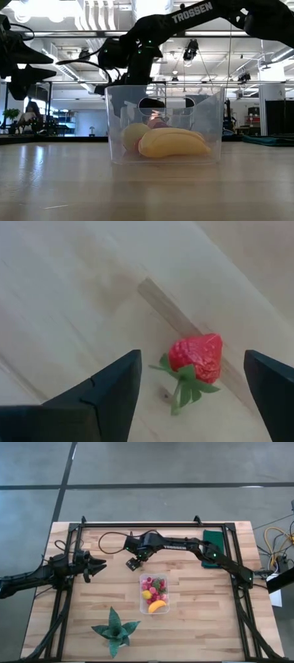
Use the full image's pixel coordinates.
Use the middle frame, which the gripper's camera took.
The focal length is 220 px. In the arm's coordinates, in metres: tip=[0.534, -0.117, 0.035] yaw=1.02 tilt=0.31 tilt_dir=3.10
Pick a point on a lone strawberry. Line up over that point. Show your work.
Lone strawberry: at (195, 358)
Where the gripper would land: (200, 354)
Error right in the picture: about -0.003 m
Error up in the picture: about -0.002 m
Picture right, in the arm's axes = (cos(yaw), sin(yaw)) = (cos(1.02), sin(1.02)) = (0.523, 0.852)
Picture up, in the arm's axes = (-sin(yaw), cos(yaw)) = (-0.852, 0.523)
Move = error right * picture right + error up * picture up = -0.003 * (0.523, 0.852) + (-0.002) * (-0.852, 0.523) = (0.000, -0.004) m
Goal = tip + move = (0.534, -0.117) + (0.000, -0.004) = (0.534, -0.121) m
Length of the move = sqrt(0.000^2 + (-0.004)^2) = 0.004 m
Lined up already (within 0.02 m)? 0.004 < 0.02, so yes
